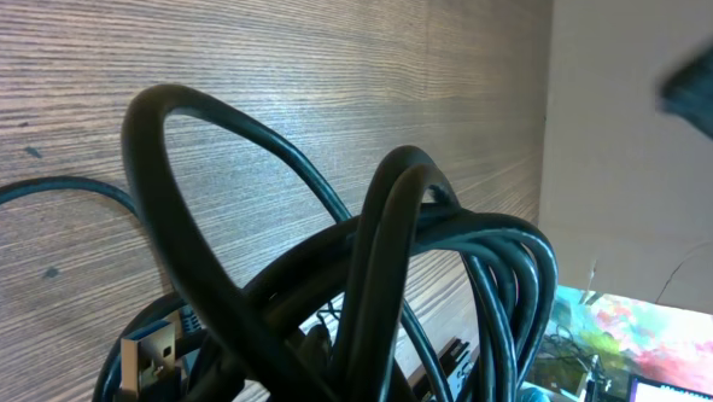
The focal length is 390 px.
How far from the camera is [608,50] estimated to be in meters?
0.707

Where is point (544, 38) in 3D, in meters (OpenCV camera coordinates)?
(0.341, -0.295, 0.717)

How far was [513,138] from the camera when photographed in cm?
65.2

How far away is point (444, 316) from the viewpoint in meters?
0.525

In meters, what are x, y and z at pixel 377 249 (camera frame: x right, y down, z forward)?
(0.004, 0.009, 0.073)

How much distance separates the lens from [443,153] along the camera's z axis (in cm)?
46.6

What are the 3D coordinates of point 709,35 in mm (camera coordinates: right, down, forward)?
(551, -258, 623)

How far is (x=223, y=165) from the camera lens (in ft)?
0.797

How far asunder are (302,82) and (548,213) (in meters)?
0.707

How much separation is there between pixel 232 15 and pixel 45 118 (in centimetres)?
11.9

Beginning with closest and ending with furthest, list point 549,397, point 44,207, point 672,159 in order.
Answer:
1. point 44,207
2. point 672,159
3. point 549,397

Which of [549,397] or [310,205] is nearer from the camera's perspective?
[310,205]

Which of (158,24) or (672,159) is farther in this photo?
(672,159)

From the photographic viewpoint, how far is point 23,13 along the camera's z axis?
0.528 feet

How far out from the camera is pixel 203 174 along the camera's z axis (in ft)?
0.763

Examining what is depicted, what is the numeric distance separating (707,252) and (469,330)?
44.1 cm

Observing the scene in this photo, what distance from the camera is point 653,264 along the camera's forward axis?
0.723 metres

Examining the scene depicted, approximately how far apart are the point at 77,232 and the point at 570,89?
824mm

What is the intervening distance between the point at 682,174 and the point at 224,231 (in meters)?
0.772

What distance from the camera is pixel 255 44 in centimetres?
25.0

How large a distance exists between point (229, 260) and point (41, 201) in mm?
108

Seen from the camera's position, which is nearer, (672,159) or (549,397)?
(672,159)

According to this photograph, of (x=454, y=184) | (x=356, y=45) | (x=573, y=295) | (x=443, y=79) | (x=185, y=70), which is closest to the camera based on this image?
(x=185, y=70)
